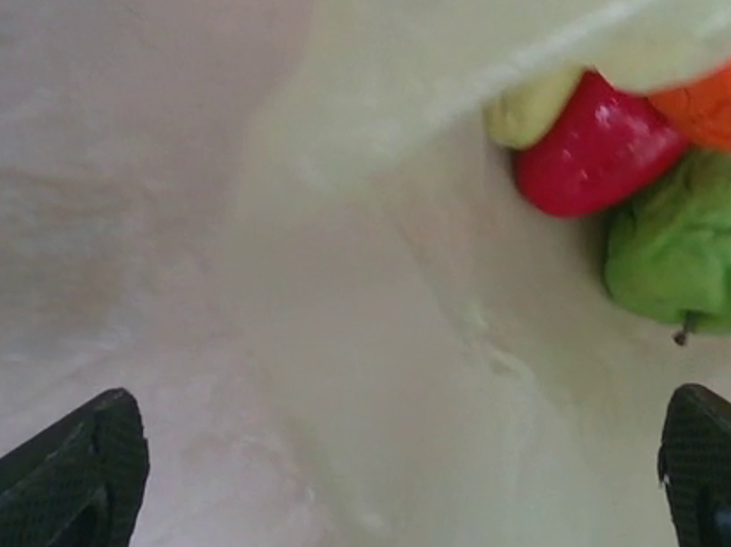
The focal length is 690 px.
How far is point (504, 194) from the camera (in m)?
0.252
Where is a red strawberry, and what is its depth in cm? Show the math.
Position in the image: (599, 147)
Endpoints: (546, 213), (645, 100)
Span in the image = √((645 - 546)² + (213 - 100)²) = 150 px
Real span ≈ 5.3 cm
Depth = focal length · real span / span in the image = 690 · 5.3 / 150 = 24.4 cm
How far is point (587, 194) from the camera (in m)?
0.247
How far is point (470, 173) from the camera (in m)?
0.244
